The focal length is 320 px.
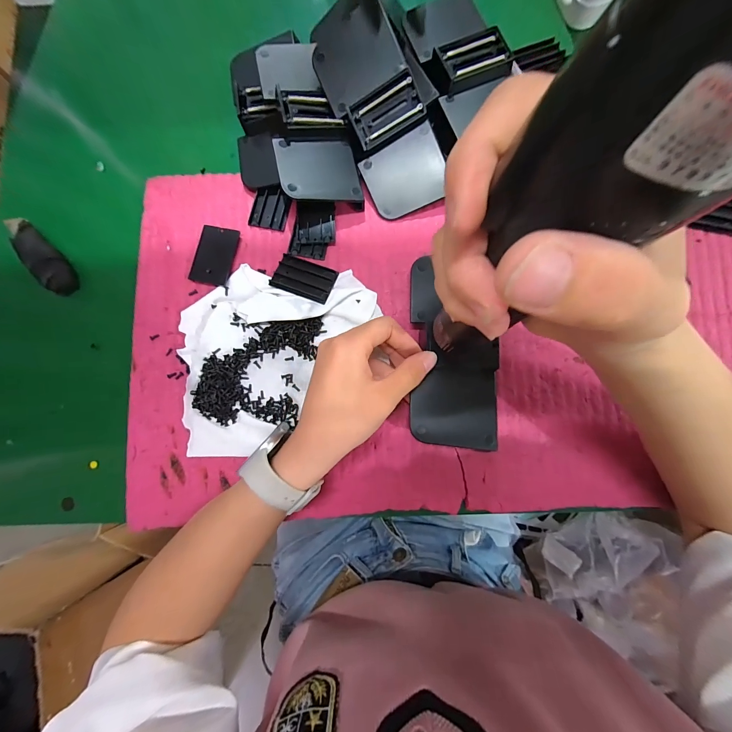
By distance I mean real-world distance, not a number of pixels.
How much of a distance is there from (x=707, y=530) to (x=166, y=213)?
1.671ft

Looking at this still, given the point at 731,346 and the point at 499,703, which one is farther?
the point at 731,346

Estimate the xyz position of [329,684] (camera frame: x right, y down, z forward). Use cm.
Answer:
(-2.4, 20.8, 20.9)

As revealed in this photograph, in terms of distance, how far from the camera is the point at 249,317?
28.5 cm

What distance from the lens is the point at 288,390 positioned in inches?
11.20

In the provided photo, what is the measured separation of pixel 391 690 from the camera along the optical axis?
203 millimetres

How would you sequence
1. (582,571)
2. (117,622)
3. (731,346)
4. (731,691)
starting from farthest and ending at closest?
(582,571) > (731,346) > (117,622) > (731,691)

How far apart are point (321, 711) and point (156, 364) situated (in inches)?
11.28

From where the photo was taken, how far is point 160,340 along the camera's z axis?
0.296 m

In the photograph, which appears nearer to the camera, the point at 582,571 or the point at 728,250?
the point at 728,250

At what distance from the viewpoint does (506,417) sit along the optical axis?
0.277m

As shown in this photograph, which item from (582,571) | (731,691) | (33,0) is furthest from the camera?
(582,571)

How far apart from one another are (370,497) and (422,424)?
3.06 inches

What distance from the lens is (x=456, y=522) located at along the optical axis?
466mm

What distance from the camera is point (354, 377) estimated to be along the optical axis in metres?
0.216

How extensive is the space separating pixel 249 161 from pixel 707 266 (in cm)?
43.0

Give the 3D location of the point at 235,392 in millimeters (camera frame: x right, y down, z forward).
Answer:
(-115, 23, 283)

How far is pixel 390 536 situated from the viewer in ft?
1.346

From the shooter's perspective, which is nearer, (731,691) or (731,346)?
(731,691)

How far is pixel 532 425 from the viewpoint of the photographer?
0.274 meters

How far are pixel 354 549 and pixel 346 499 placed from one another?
0.619ft

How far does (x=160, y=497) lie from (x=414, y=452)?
0.227 meters

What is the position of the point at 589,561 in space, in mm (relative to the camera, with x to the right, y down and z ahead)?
(478, 417, 683)
